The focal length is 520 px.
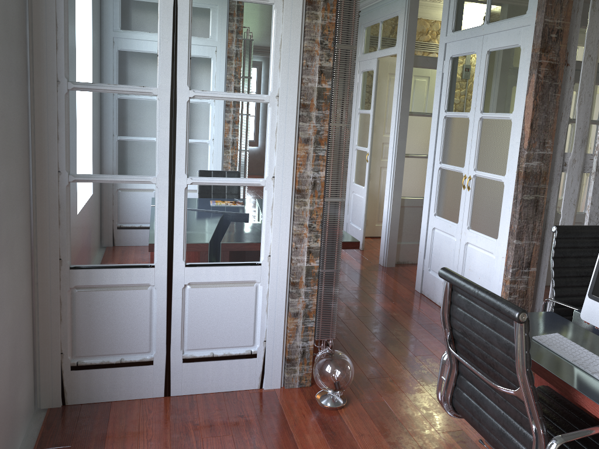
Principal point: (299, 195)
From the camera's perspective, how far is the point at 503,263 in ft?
11.6

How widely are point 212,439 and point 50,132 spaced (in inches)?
63.7

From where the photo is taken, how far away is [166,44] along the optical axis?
247 cm

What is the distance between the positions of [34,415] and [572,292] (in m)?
2.81

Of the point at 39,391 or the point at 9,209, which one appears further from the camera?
the point at 39,391

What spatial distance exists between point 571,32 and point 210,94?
6.79ft

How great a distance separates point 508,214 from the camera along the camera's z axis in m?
3.50

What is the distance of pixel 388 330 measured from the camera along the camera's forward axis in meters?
3.80

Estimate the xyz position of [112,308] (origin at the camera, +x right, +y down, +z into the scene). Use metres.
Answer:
(-0.95, 0.57, 2.62)

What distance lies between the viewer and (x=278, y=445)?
7.93 ft

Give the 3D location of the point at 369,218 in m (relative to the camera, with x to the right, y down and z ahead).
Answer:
(0.90, 0.29, 6.64)

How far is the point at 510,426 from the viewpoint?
167 cm

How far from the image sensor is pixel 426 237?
458 centimetres

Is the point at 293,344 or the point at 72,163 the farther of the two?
the point at 293,344

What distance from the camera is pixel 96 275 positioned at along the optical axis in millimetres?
2559

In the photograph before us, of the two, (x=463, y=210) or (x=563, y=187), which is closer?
(x=463, y=210)

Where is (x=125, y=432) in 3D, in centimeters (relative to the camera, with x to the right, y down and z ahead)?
(-82, 112, 244)

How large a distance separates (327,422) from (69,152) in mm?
1830

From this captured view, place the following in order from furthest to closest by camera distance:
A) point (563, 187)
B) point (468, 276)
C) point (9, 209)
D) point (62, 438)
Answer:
point (563, 187) > point (468, 276) > point (62, 438) > point (9, 209)

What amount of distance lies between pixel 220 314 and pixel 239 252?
0.35 metres

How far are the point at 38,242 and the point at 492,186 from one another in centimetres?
292

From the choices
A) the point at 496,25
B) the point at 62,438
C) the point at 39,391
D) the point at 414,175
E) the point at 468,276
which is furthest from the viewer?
the point at 414,175

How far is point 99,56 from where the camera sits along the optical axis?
241cm
